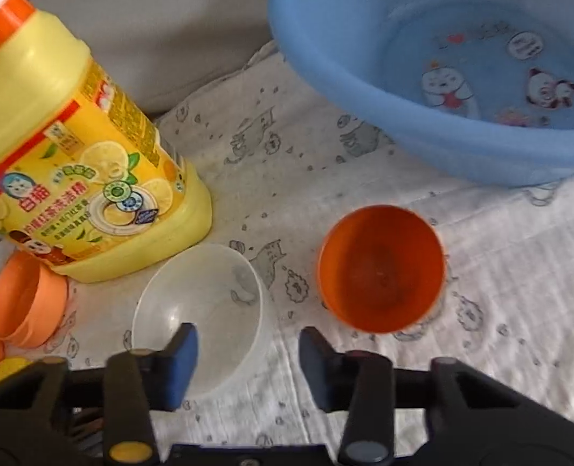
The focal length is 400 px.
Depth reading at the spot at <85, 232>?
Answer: Depth: 9.7 inches.
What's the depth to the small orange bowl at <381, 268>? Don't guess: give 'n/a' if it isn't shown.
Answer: That's 8.6 inches.
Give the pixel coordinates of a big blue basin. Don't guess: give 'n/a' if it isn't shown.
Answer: <475, 39>
